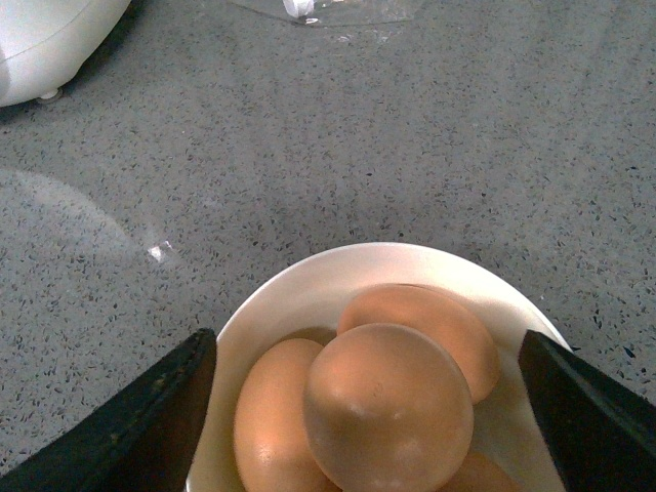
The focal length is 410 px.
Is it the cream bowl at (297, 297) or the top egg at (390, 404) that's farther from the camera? The cream bowl is the more distant one.
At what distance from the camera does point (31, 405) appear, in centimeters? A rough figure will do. Estimated at 17 cm.
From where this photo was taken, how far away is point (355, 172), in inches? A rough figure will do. About 9 in.
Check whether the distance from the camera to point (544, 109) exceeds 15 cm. yes
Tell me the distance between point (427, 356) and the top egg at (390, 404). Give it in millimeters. About 14 mm, straight-line.
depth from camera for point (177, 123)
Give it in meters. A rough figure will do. It's about 0.26 m away.
